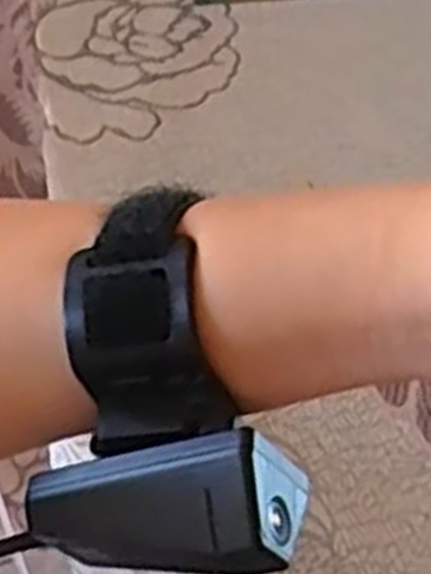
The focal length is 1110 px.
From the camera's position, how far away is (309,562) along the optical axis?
32.2 centimetres

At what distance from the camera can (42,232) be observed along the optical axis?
0.298 meters

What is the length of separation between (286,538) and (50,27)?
0.901ft

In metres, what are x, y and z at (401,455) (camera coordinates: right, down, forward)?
(0.058, 0.053, 0.346)

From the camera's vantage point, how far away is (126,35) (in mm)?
469

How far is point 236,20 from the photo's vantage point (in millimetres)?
481

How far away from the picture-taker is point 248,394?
28.3cm

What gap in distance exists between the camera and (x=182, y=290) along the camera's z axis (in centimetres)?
27.8

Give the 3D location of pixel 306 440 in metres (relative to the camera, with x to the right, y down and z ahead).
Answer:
(0.029, 0.048, 0.347)

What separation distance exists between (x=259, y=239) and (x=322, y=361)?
0.034 meters

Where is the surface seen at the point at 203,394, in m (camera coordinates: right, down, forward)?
(-0.003, 0.028, 0.288)

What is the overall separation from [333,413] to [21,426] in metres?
0.102

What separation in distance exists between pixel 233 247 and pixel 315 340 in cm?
3.1

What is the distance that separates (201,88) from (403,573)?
0.712ft

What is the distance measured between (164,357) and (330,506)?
0.289ft

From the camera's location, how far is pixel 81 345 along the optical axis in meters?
0.283

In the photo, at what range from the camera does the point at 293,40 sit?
47.1cm

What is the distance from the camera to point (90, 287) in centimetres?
28.3
